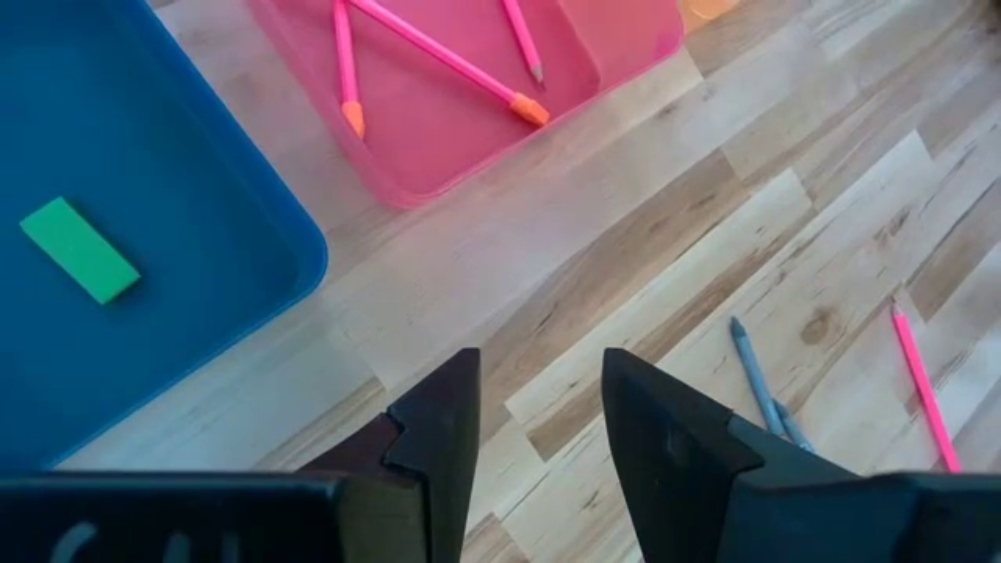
1. Guess how far the blue bin is from the lens. Use meters. Answer in JSON.
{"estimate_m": 0.237}
2. Camera-to-green eraser range (meters)? Answer in JSON.
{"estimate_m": 0.223}
3. What's the actual width across the green eraser (meters)? Answer in JSON.
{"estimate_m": 0.021}
4. How long is the green eraser in reality (meters)? Answer in JSON.
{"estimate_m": 0.049}
